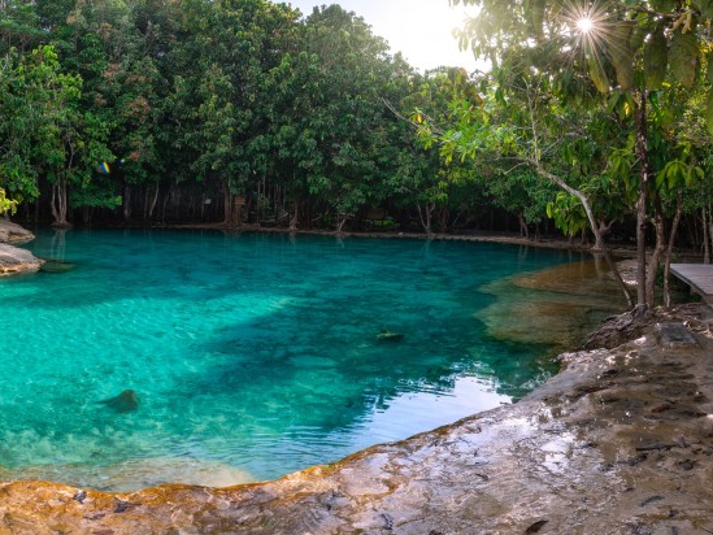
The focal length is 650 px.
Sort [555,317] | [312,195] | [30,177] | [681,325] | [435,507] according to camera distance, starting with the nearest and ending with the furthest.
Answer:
1. [435,507]
2. [681,325]
3. [555,317]
4. [30,177]
5. [312,195]

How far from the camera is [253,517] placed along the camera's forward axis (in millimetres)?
3737

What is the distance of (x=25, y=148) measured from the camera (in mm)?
24343

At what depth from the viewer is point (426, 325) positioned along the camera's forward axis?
11.3m

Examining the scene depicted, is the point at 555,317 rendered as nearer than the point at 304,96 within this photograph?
Yes

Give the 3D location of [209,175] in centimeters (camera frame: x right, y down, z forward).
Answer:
(-711, -443, 3103)

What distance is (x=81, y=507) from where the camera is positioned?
3.86m

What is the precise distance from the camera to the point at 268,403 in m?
7.17

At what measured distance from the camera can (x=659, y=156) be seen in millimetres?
7504

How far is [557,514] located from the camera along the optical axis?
139 inches

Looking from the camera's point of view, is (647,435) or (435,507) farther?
(647,435)

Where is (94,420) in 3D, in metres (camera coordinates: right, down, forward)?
(-2.67, 1.55, 6.49)

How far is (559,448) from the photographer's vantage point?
182 inches

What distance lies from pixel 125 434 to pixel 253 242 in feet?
65.4

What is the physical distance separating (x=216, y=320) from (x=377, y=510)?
7.93 meters

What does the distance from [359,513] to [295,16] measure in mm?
29695

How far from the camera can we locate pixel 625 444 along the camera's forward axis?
4500mm

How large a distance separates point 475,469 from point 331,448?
1885 millimetres

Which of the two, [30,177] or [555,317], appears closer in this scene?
[555,317]

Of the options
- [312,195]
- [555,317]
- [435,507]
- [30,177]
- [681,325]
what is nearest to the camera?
[435,507]

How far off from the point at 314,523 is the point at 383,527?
39 centimetres

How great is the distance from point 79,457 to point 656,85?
5370mm

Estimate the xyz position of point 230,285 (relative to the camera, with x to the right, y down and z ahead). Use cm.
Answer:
(-295, 41, 1501)
